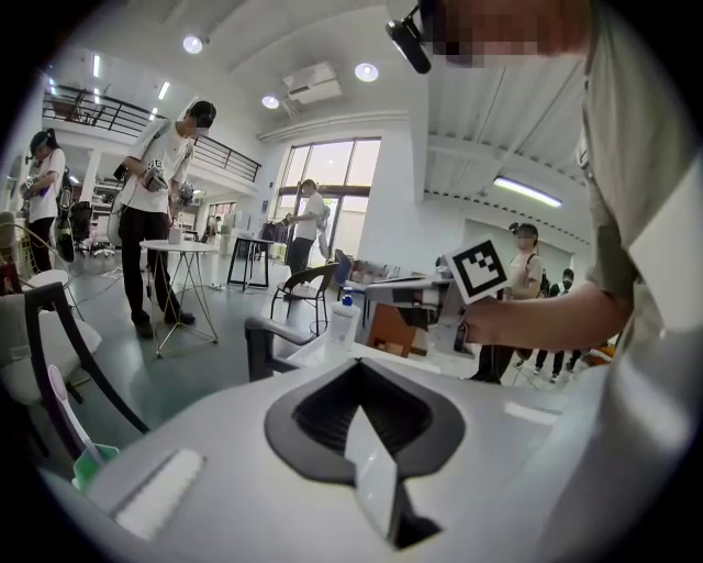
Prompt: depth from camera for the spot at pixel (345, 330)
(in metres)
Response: 0.487 m, roughly.

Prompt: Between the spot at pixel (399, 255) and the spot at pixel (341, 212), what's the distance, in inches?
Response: About 79.7 in, straight-line.

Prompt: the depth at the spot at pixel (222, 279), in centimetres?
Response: Maybe 220.1 cm.

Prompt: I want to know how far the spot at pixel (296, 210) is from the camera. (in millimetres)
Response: Its depth is about 4769 mm.

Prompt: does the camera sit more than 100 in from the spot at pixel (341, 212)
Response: Yes

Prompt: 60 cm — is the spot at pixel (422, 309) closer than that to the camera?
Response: Yes

